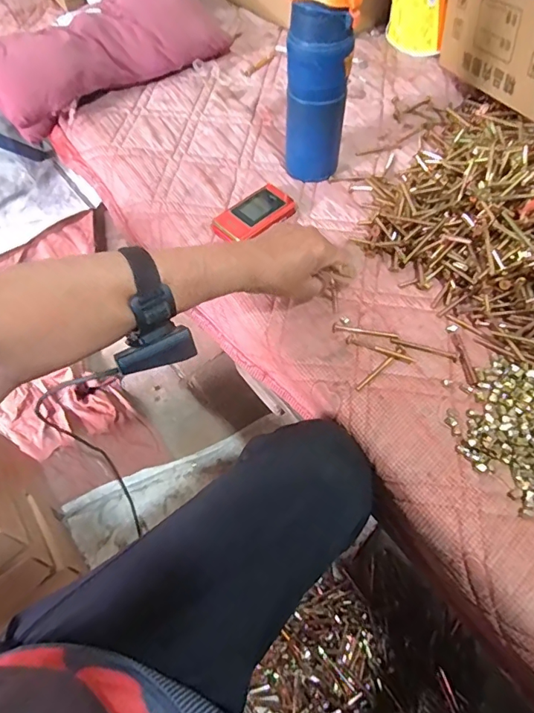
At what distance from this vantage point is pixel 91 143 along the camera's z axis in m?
0.690

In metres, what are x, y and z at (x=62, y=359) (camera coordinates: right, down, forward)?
(-0.154, 0.002, 0.348)

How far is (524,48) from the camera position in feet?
1.863

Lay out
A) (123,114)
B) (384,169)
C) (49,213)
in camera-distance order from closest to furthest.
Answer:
1. (384,169)
2. (123,114)
3. (49,213)

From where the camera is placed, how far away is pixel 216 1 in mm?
909

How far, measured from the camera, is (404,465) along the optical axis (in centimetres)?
43.0

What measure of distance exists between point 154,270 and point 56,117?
50.1 cm

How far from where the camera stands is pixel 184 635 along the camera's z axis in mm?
385

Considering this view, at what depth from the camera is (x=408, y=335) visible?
0.500m

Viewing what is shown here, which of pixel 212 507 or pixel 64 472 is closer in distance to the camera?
pixel 212 507

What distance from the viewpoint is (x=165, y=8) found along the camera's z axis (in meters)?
0.741

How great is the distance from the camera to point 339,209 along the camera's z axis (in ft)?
1.970

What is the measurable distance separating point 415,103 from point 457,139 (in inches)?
5.10

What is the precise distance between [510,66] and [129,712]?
0.810 meters

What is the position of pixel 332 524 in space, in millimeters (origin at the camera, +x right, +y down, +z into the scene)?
(56, 143, 407)

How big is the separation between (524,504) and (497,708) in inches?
20.80

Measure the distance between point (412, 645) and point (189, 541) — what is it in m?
0.513

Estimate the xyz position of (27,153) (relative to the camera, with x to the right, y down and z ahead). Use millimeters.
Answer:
(-693, -586, 1308)

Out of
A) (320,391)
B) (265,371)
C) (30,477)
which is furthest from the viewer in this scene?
(30,477)

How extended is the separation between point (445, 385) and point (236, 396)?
55.8 centimetres

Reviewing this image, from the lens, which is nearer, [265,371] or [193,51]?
[265,371]

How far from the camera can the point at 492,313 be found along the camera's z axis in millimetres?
507

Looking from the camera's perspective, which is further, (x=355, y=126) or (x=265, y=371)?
(x=355, y=126)
